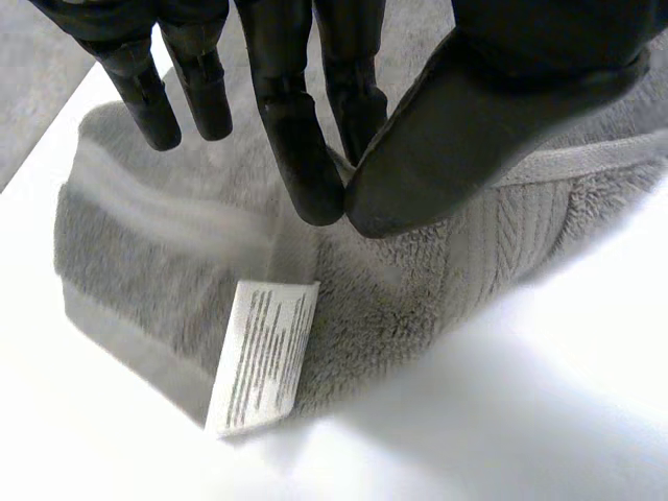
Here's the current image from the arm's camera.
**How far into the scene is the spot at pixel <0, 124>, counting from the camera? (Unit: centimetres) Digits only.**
51.0

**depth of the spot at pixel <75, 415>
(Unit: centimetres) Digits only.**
25.9

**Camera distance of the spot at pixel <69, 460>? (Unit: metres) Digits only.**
0.244

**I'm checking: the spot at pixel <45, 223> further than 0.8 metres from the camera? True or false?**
false

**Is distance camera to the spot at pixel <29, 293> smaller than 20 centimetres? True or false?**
false

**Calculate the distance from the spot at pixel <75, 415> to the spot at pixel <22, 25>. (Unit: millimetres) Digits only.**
515

